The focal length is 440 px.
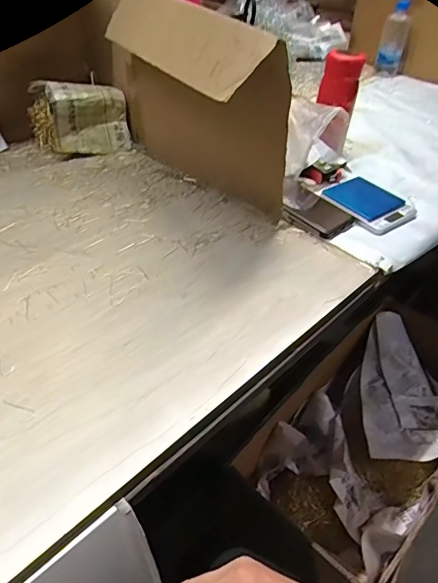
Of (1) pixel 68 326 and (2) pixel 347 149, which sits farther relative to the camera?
(2) pixel 347 149

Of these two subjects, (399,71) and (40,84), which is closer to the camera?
(40,84)

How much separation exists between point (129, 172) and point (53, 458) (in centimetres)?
54.6

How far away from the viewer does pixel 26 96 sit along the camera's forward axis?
2.727 ft

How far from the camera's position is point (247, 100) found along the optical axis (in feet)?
1.989

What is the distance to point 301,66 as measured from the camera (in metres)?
1.402

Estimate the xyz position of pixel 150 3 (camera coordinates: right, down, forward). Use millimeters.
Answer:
(-96, -407, 641)

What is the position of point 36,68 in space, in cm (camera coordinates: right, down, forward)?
(-33.3, -40.5, 82.5)

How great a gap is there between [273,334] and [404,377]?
0.617 metres

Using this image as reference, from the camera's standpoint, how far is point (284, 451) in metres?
0.882

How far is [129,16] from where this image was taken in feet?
2.185

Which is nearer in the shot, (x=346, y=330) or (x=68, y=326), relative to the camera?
(x=68, y=326)

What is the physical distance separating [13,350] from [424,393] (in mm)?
852

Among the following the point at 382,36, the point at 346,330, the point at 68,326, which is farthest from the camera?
the point at 382,36

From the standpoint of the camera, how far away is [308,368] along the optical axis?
3.960 feet

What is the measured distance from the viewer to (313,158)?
779 mm

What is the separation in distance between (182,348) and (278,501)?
0.543m

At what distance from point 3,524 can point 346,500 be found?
0.675m

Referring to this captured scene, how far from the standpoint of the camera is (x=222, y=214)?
2.313 feet

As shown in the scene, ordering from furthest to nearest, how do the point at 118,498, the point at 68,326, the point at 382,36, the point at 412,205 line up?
the point at 382,36, the point at 412,205, the point at 68,326, the point at 118,498

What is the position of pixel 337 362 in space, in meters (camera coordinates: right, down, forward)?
(0.282, 0.169, 1.048)

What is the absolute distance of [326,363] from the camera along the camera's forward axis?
41.42 inches

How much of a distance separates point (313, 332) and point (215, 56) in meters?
0.361
